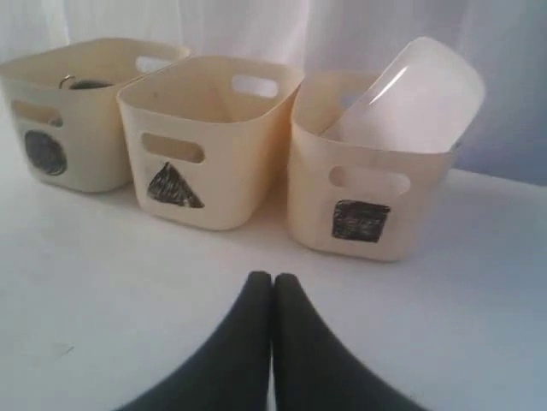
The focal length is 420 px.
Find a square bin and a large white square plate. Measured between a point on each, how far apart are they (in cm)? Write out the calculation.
Square bin: pixel (317, 201), depth ≈ 46.1 cm
Large white square plate: pixel (418, 98), depth ≈ 52.5 cm
Offset across the image ≈ 18.1 cm
Depth offset = 52.5 - 46.1 = 6.4 cm
Distance = sqrt(offset across the image^2 + depth offset^2) = sqrt(18.1^2 + 6.4^2) = 19.2 cm
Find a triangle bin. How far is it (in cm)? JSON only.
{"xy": [249, 145], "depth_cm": 46.9}
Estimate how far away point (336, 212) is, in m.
0.459
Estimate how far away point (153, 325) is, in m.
0.381
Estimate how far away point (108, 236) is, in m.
0.491
